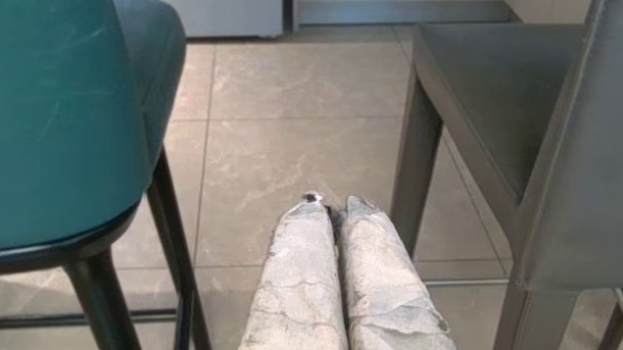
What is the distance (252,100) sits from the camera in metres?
1.925

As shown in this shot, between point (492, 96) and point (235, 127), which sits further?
point (235, 127)

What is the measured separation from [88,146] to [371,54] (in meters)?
1.838

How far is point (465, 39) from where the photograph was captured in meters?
0.774

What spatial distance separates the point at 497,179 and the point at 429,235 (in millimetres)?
897

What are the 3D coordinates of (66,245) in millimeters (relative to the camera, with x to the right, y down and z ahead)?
(-188, 54, 494)

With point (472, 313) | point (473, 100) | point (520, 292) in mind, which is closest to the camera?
point (520, 292)

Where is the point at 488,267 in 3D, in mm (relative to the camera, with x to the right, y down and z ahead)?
(356, 189, 1337)

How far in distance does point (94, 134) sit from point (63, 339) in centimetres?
81.2

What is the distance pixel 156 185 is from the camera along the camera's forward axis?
0.836 meters

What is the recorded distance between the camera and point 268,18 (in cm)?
224.7

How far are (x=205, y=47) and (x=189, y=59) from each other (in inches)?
4.02

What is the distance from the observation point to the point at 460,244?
1.400m

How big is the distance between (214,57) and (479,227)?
3.585ft

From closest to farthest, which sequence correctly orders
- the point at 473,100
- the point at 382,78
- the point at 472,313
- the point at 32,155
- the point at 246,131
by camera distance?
the point at 32,155
the point at 473,100
the point at 472,313
the point at 246,131
the point at 382,78

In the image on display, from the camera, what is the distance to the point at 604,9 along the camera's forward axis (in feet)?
1.269

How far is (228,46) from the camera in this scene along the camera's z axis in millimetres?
2240

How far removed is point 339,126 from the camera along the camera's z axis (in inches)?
71.36

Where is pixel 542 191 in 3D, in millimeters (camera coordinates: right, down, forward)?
(156, 12, 456)

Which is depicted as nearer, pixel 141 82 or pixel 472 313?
pixel 141 82

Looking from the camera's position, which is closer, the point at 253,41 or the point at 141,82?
the point at 141,82

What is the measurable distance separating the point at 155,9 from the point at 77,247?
32.1cm

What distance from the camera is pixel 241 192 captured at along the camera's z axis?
1.538 meters
